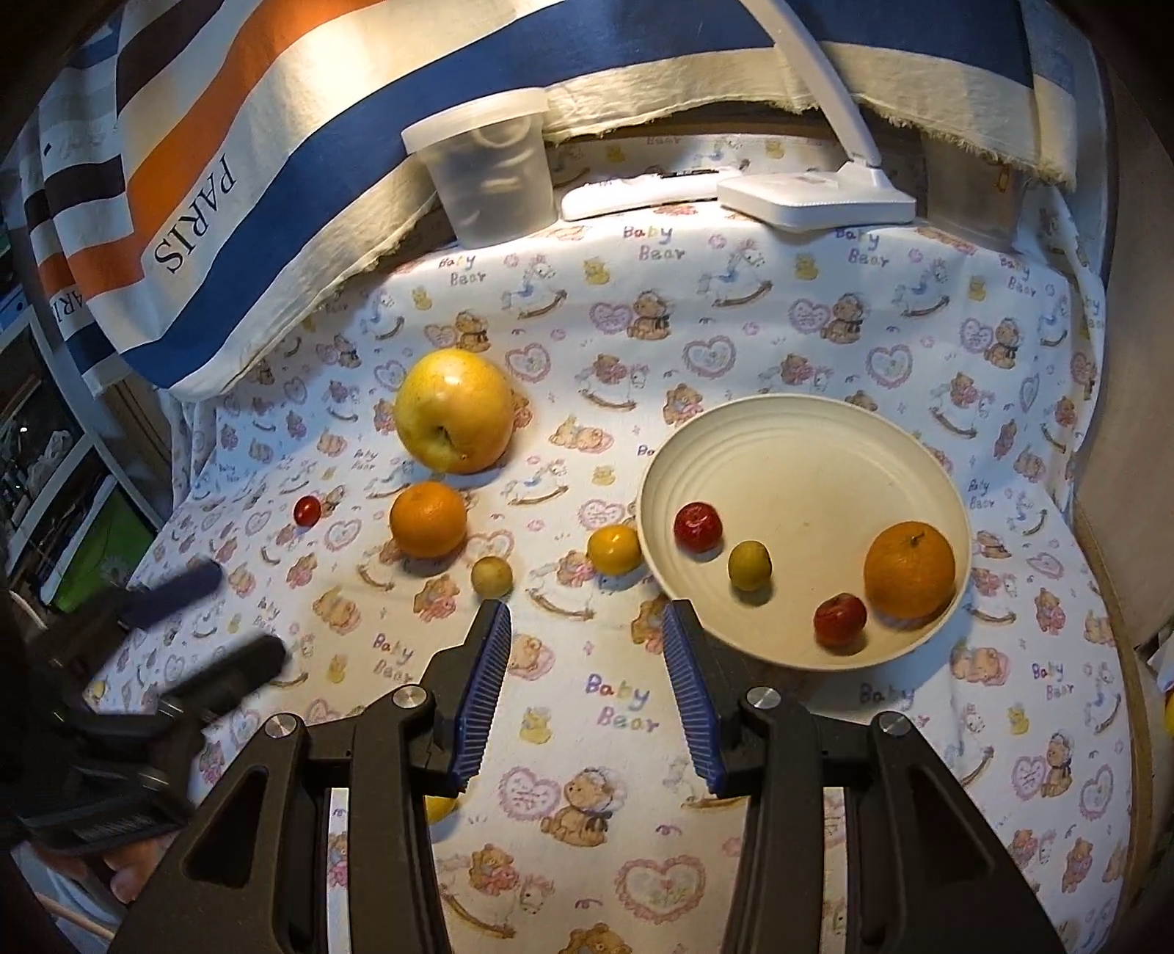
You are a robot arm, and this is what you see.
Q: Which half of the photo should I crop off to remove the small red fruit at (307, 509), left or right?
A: Left.
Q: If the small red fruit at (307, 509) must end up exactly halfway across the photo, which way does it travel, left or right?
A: Right.
